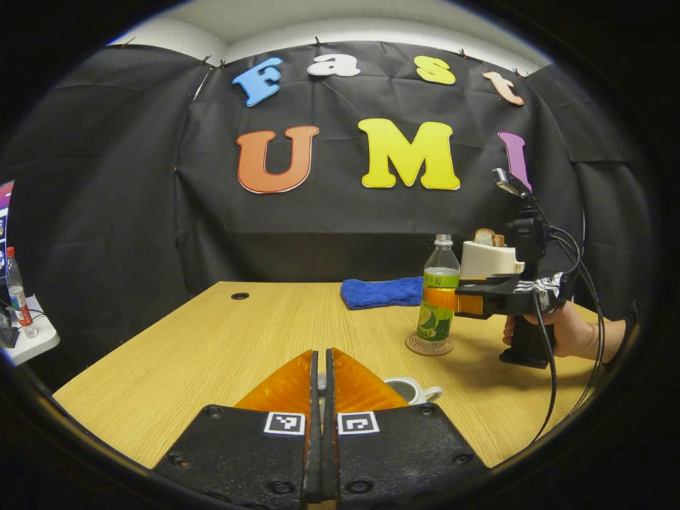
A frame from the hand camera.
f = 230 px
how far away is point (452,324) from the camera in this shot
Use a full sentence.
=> The image puts point (452,324) at a depth of 41.6 cm.
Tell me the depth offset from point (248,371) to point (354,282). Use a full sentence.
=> The camera's distance to point (354,282) is greater than its distance to point (248,371) by 39.6 cm.
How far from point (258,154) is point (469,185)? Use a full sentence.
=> The estimated distance from point (258,154) to point (469,185) is 77.2 cm.
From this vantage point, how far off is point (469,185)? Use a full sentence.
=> Relative to the camera, point (469,185) sits at a depth of 66.6 cm.
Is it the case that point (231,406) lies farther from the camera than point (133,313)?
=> no
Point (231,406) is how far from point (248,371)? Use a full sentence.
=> Point (248,371) and point (231,406) are 8.3 cm apart.
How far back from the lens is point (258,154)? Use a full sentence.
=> The depth of point (258,154) is 73.3 cm.
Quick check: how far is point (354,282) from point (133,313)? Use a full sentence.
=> The vector from point (354,282) to point (133,313) has a length of 78.6 cm.
